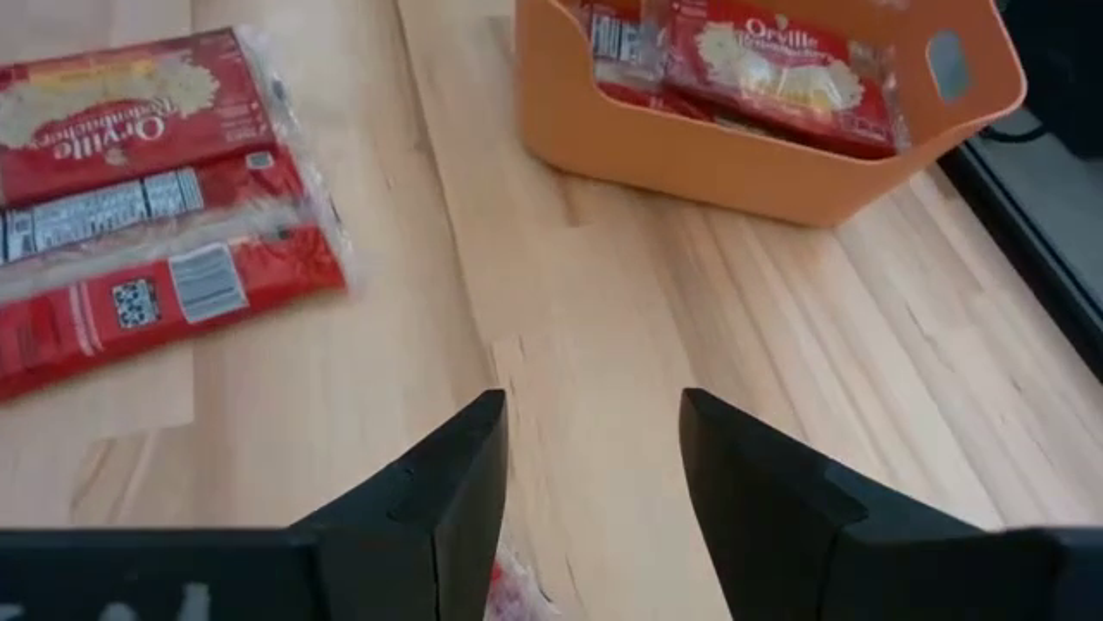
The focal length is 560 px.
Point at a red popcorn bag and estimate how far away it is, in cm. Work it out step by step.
Pixel: (798, 78)
Opposite edges: (665, 30), (902, 118)
Apparent size = √((902 − 665)² + (118 − 30)²) = 253 px
True size ≈ 16.3 cm
Depth = focal length × true size / apparent size = 560 × 16.3 / 253 = 36.1 cm
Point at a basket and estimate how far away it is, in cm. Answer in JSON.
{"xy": [610, 140], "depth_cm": 32.2}
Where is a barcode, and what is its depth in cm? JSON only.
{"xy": [204, 273], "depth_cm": 27.3}
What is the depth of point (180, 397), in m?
0.259
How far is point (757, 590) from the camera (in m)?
0.076
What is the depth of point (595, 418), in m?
0.292
